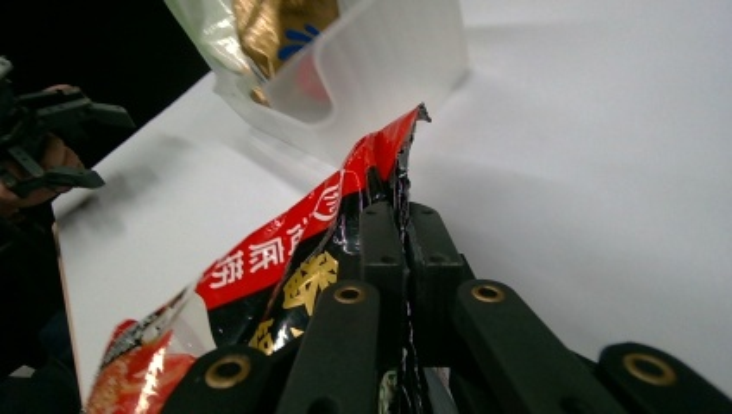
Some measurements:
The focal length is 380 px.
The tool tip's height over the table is 74 mm.
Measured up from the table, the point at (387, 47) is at 67 mm.
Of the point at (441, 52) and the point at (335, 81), the point at (441, 52) is lower.
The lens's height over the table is 155 mm.
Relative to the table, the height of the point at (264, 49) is 76 mm.
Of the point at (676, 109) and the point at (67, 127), the point at (67, 127) is higher.
